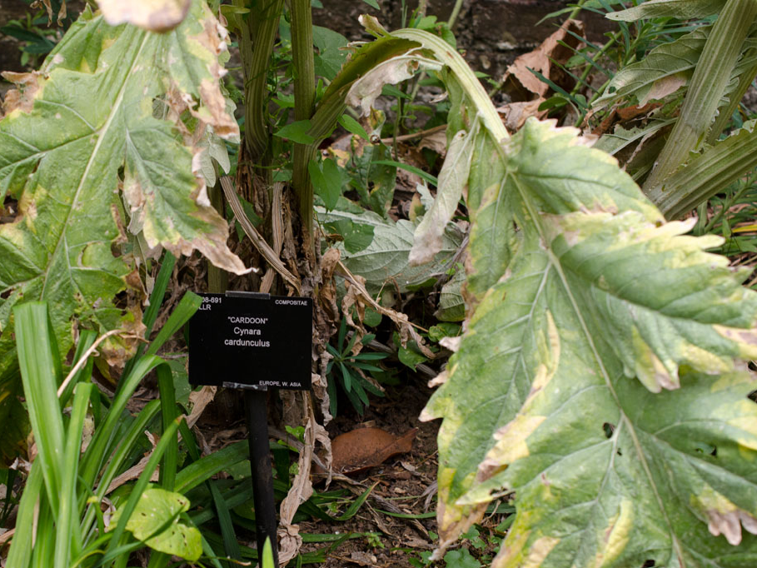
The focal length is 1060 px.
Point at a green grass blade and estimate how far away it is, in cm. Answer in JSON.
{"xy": [42, 391], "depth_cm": 73.7}
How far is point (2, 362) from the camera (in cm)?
77.9
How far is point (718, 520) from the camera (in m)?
0.63
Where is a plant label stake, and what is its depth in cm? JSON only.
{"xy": [253, 368], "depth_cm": 85.8}
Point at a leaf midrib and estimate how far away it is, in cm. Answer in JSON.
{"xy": [603, 372], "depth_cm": 67.1}
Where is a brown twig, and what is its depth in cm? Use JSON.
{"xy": [255, 234], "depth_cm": 88.6}
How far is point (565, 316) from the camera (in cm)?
68.4
